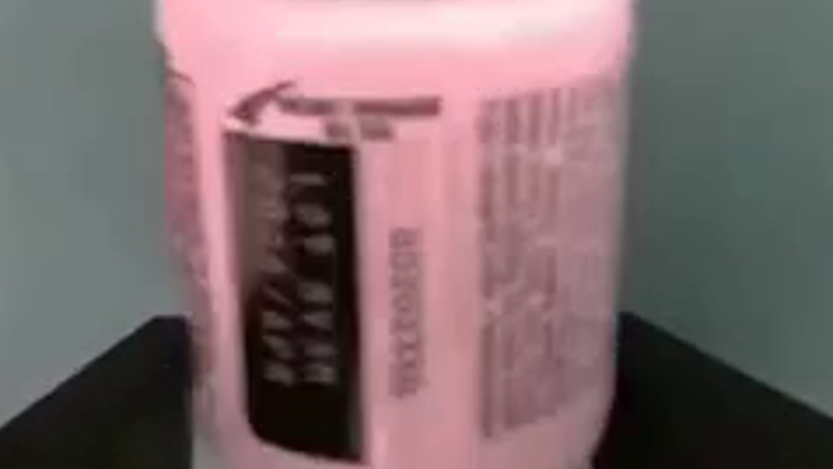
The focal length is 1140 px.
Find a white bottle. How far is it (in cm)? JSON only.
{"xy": [397, 54], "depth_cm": 7.4}
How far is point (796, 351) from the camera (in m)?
0.098
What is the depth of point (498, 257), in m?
0.079
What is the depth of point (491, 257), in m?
0.079
